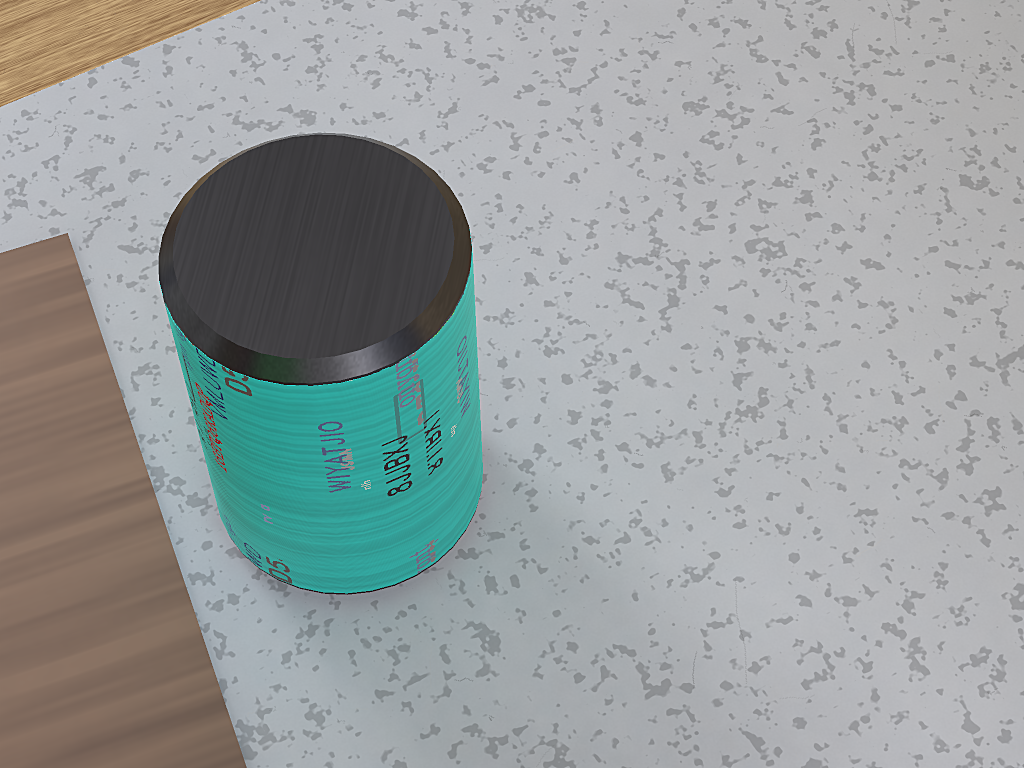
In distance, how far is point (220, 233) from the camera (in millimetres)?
488

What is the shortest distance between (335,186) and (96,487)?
0.434ft

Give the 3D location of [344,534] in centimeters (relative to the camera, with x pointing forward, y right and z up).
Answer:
(52.7, -4.3, -3.8)

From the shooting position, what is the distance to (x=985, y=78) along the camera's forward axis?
0.657 meters

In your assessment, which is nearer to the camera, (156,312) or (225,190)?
(225,190)

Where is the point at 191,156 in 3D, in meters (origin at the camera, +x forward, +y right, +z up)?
(0.644, -0.099, 0.071)

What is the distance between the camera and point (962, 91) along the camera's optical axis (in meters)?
0.655

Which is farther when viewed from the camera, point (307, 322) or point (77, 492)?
point (77, 492)

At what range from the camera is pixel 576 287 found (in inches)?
24.19

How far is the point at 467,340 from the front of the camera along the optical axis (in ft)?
1.643

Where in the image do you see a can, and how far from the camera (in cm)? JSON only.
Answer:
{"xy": [330, 357], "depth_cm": 46.8}

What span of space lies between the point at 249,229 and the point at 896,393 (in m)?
0.204

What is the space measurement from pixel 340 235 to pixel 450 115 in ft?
0.568

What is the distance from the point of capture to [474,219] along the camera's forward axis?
629mm

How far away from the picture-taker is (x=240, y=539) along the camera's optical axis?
55.3cm

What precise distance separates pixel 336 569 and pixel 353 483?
1.71 inches

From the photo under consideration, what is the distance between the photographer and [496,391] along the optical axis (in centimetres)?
59.4

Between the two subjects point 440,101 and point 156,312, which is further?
point 440,101
